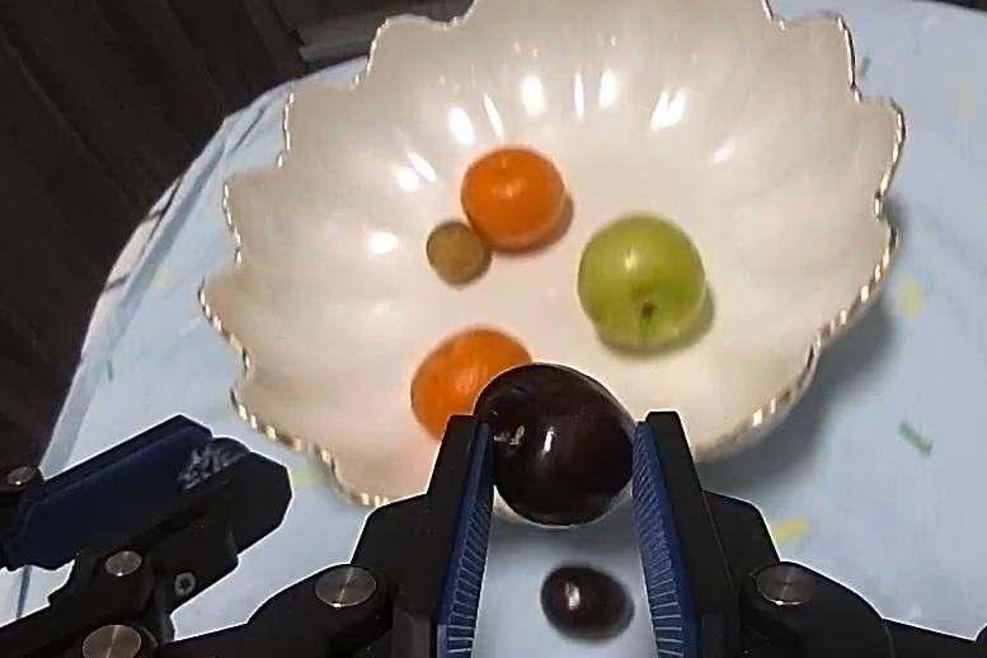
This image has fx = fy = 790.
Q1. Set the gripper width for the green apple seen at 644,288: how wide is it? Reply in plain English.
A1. Approximately 4.7 cm.

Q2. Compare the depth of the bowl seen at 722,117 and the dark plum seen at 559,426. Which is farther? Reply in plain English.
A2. I think the bowl.

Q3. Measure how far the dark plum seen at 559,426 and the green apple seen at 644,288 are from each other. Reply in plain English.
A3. approx 16.5 cm

